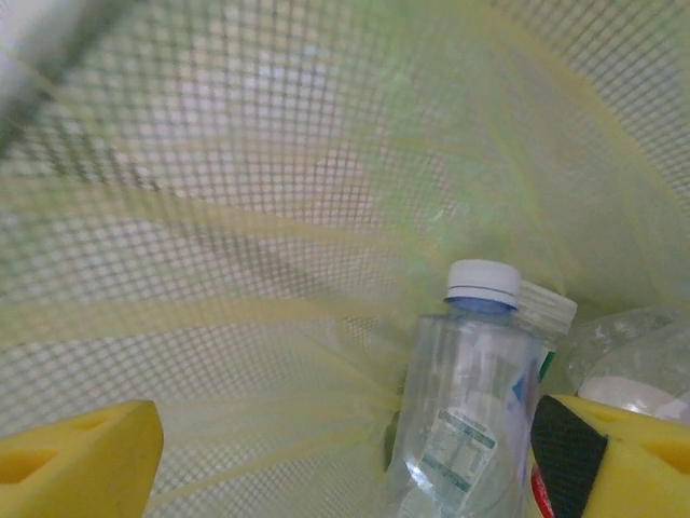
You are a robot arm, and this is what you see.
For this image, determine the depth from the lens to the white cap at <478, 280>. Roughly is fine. 0.19 meters
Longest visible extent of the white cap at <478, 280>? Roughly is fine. 0.03 meters
